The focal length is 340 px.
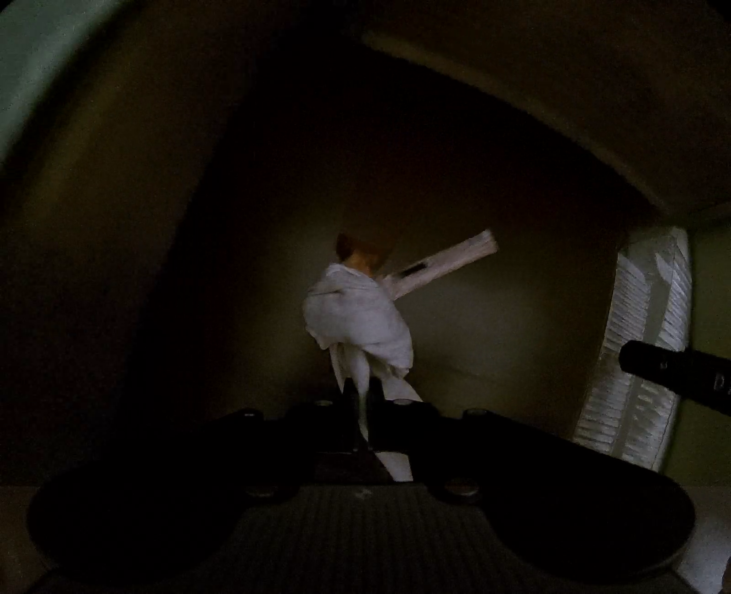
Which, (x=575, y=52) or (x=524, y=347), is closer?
(x=575, y=52)

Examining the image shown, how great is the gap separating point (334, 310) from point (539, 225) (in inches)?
13.28

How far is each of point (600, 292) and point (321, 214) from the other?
0.371 m

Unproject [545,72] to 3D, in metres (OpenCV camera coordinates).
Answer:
(0.162, -0.206, 0.216)

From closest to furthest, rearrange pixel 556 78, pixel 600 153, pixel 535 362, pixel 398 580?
pixel 398 580
pixel 556 78
pixel 600 153
pixel 535 362

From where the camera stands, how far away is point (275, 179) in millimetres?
333

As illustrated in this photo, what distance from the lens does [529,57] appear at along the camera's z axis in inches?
8.19

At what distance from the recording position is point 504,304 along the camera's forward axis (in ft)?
1.160

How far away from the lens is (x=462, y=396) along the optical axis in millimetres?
337

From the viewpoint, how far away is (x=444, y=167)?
0.356 meters

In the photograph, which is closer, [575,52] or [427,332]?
[575,52]

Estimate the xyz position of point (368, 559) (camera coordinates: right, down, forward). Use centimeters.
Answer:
(0.1, 3.9, 4.1)

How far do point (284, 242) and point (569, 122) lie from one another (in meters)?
0.318

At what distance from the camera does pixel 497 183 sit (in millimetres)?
364

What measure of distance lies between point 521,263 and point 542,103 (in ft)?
0.602

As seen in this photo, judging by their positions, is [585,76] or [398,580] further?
[585,76]

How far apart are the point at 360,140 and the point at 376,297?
269mm

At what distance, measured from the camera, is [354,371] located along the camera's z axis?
135 millimetres

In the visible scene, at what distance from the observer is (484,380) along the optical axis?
343 millimetres

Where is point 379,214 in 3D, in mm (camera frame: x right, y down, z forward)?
(17, -94, 344)

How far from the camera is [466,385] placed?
34.0 centimetres

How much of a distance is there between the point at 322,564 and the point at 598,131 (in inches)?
15.06

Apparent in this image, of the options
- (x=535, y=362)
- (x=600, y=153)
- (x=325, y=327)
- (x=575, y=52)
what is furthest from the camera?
(x=535, y=362)
